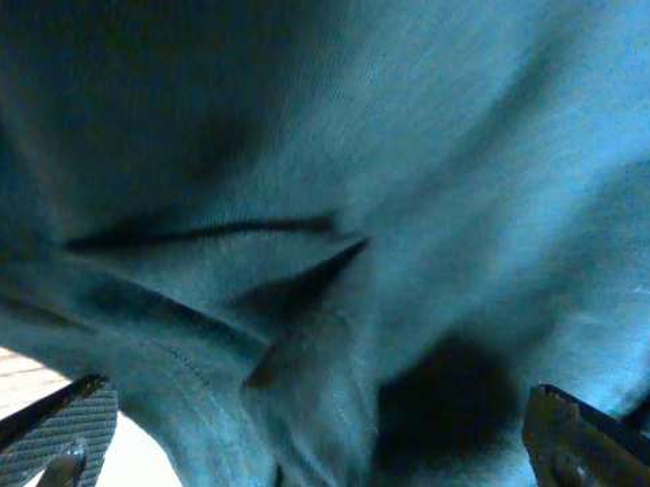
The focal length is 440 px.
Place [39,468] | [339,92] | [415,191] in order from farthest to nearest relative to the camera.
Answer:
[415,191] → [339,92] → [39,468]

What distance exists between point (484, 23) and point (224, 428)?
138 mm

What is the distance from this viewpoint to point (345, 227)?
0.118 metres

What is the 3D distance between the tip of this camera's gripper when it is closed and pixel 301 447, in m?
0.060

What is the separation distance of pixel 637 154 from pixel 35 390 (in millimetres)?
185

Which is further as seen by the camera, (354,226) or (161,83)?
(354,226)

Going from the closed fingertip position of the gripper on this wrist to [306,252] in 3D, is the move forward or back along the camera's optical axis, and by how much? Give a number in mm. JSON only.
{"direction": "forward", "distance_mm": 22}

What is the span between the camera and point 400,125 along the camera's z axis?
10.5 centimetres

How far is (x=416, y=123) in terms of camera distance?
10.6 centimetres

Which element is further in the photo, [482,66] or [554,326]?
[554,326]

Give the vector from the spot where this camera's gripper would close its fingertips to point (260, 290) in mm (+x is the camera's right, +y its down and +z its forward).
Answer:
(-16, -21, 24)

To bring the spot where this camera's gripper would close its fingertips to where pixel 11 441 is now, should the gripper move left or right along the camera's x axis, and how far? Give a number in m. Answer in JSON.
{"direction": "left", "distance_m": 0.046}

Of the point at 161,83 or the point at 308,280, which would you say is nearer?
the point at 161,83

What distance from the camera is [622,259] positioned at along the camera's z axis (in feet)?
0.473

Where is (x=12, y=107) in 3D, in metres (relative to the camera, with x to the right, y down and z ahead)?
(-0.061, -0.027, 0.085)

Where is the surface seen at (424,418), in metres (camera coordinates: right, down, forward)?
(0.037, 0.064, 0.161)

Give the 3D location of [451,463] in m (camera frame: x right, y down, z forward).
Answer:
(0.046, 0.080, 0.159)

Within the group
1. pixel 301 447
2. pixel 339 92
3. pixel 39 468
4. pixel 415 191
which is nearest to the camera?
pixel 39 468

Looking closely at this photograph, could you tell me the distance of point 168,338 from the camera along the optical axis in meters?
0.121

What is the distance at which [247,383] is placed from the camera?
0.443ft

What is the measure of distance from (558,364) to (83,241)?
15.6 cm

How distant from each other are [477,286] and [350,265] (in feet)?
0.144

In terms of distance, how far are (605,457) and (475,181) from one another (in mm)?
71

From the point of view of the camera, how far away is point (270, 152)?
10.1 cm

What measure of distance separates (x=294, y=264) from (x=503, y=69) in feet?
0.229

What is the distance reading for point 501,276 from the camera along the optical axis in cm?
13.9

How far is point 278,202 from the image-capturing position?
10.9cm
